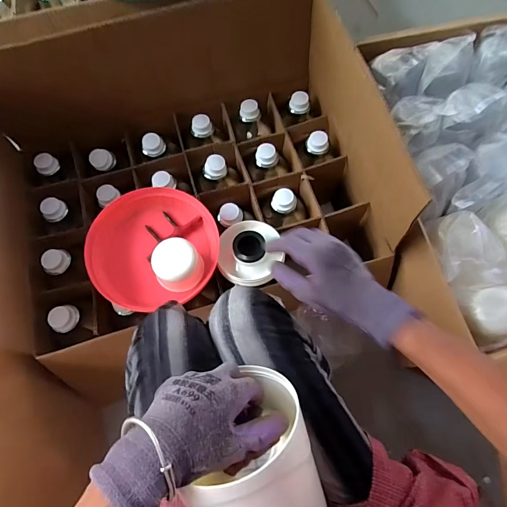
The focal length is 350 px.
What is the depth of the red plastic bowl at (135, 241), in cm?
62.9
